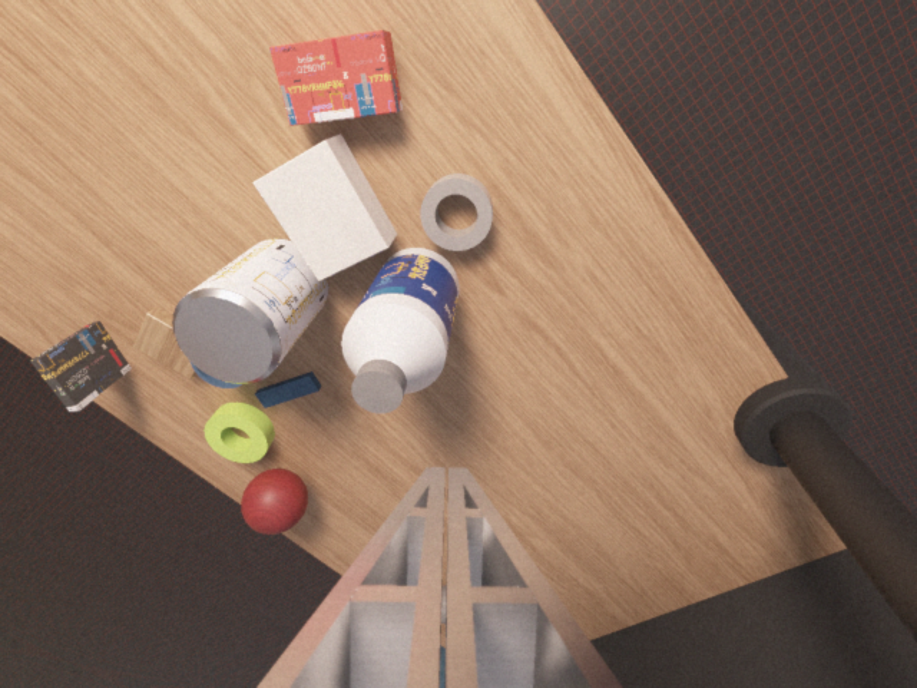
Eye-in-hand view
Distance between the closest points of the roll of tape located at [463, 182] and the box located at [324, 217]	2.7cm
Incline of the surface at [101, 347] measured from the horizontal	90 deg
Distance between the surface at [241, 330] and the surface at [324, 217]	10.0cm
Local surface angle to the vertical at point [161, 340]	90 deg
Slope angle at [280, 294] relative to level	90 deg
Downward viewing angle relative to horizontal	60 deg
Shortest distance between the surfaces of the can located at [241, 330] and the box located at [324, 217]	0.6cm
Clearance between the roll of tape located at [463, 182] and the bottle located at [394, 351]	1.3cm
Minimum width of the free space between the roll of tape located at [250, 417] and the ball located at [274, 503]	1.4cm
